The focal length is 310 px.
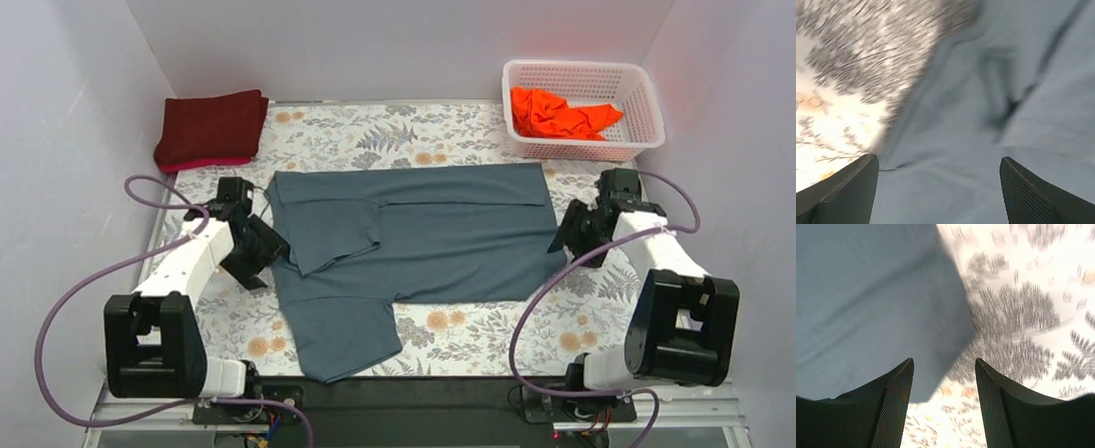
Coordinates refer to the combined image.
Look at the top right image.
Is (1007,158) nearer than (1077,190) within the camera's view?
Yes

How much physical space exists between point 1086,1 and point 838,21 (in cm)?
12.1

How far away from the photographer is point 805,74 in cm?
15.7

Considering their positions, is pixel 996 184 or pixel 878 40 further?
pixel 996 184

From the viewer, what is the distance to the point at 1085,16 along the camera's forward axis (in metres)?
0.158

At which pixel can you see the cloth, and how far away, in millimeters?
[939,169], 221 millimeters

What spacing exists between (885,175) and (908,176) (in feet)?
0.053

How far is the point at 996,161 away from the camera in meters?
0.229

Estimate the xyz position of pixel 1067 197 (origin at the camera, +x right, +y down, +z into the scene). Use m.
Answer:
(0.037, 0.026, 0.091)

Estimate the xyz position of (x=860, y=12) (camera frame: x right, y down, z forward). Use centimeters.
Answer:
(-4.0, -4.6, 14.3)

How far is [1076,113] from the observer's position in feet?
0.629

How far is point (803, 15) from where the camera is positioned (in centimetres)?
13.9

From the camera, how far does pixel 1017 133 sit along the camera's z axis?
0.638ft

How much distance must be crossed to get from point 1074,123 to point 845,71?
0.143 metres

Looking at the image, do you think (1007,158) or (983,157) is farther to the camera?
(983,157)

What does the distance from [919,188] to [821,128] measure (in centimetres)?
8.9

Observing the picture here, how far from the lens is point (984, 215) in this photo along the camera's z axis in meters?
0.274

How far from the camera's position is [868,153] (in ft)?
0.657
